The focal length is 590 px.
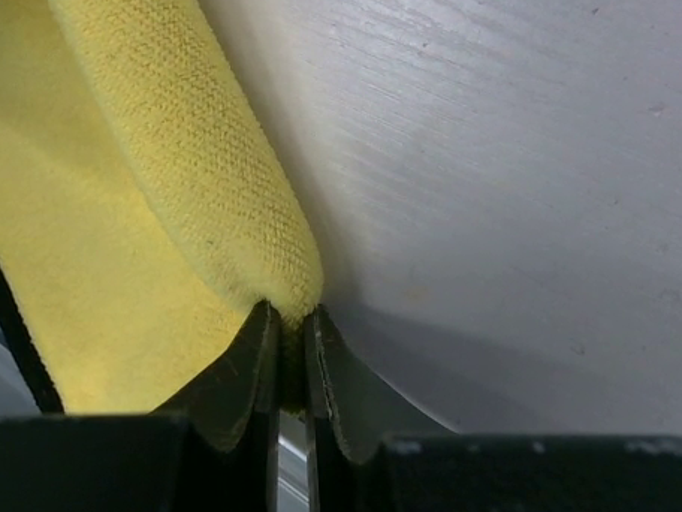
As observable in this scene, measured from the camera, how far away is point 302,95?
0.128m

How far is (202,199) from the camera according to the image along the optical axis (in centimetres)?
13.3

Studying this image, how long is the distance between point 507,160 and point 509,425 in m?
0.063

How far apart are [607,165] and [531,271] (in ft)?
0.084

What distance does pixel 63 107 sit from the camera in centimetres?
15.3

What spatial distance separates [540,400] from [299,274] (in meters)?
0.060

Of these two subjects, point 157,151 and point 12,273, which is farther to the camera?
point 12,273

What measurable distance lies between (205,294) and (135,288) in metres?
0.025

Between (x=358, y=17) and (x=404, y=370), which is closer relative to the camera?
(x=358, y=17)

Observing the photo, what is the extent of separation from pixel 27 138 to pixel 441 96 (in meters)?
0.121

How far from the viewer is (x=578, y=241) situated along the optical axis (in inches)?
4.43

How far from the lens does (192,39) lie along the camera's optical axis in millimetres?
128

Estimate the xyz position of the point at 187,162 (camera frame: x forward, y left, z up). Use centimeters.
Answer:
(13.1, 3.5, 2.1)

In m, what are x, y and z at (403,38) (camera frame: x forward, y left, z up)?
(0.112, -0.012, 0.041)

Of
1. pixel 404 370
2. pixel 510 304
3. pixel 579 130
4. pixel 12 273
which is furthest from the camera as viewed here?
pixel 12 273

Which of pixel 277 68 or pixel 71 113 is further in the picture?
pixel 71 113

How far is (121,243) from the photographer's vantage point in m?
0.161

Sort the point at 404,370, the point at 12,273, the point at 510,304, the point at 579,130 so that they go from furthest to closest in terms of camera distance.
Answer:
the point at 12,273
the point at 404,370
the point at 510,304
the point at 579,130

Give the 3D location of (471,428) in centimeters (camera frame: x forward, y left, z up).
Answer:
(14.6, -3.1, -4.2)

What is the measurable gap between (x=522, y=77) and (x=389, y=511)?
89mm

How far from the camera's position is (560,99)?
0.103 m

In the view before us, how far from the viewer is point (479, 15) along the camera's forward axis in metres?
0.104

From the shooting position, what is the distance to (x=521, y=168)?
0.112 m
